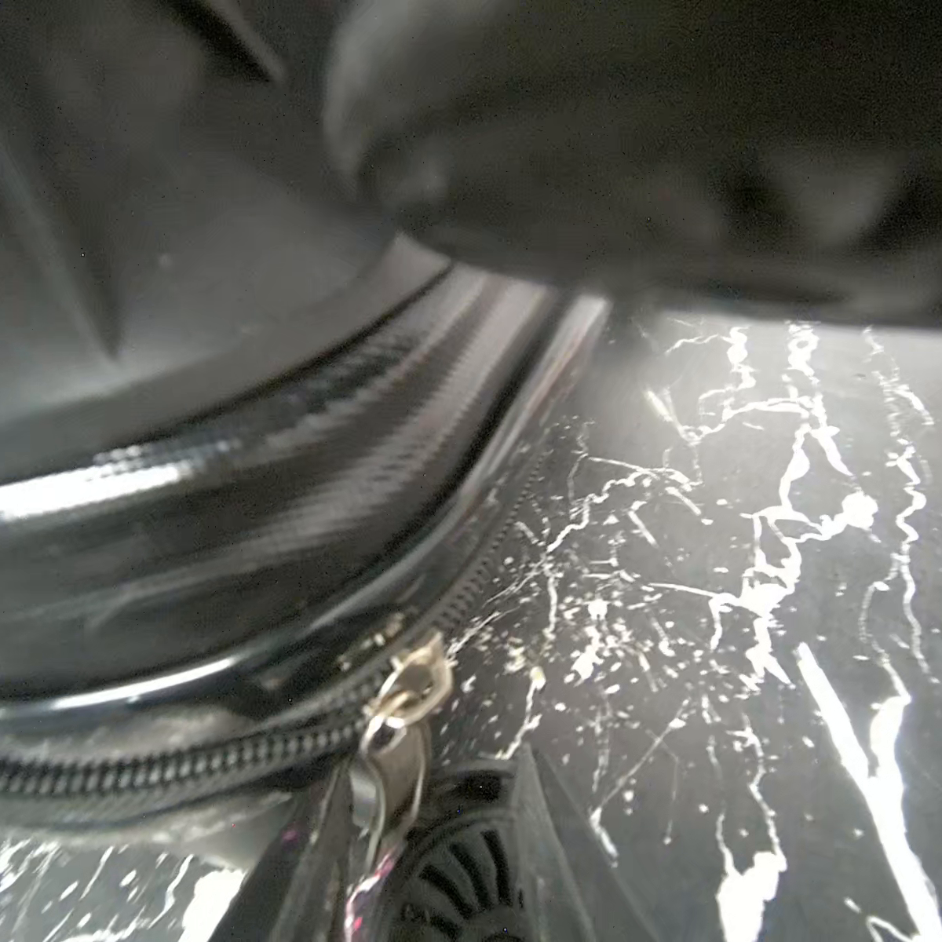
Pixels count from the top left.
How far are the pincers' tips from the wheel at pixel <462, 881>, in meters? Just the number. 0.033
